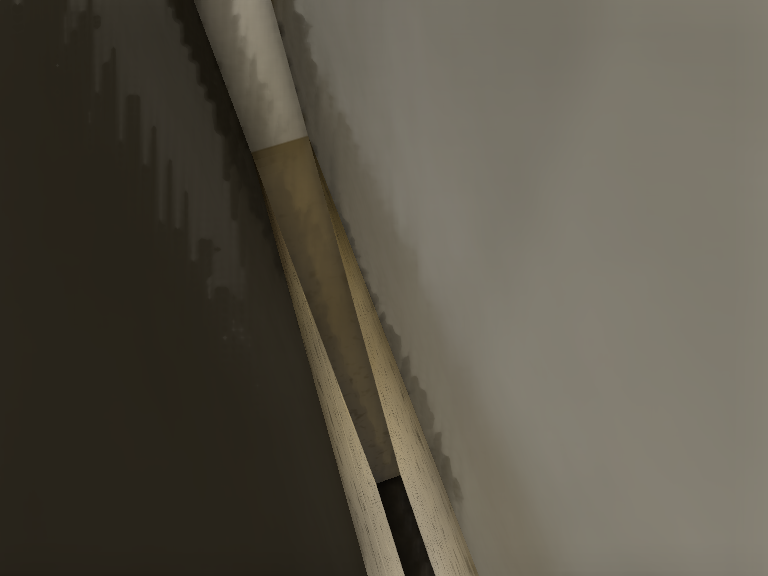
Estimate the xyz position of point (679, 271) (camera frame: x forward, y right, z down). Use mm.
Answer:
(92, 46, -3)

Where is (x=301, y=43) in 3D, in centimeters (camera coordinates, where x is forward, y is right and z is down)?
(58.3, -8.2, -24.2)

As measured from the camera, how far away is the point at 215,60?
2.743ft

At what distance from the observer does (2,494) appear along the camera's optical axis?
0.245 feet

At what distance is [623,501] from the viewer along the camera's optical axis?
0.475 ft

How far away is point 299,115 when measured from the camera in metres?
0.965

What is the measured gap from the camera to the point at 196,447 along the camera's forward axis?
161mm

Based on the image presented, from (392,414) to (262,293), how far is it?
0.854m

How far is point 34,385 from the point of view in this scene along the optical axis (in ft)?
0.296

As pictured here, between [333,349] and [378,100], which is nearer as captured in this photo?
[378,100]

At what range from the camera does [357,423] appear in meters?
1.831

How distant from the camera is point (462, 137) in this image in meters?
0.177

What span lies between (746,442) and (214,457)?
0.139m

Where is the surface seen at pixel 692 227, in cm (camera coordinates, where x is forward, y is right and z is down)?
(8.5, 4.5, -0.9)

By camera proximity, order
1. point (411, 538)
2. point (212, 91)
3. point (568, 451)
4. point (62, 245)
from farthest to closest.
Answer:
point (411, 538), point (212, 91), point (568, 451), point (62, 245)

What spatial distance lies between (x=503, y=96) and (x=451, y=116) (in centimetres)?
4.5

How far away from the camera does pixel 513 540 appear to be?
312mm

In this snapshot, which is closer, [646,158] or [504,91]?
[646,158]

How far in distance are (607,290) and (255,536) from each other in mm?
141

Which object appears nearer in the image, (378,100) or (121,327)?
(121,327)

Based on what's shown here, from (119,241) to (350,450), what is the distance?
955 millimetres

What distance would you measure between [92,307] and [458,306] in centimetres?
16.6

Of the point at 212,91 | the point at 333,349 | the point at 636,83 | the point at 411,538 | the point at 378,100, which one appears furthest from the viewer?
the point at 411,538
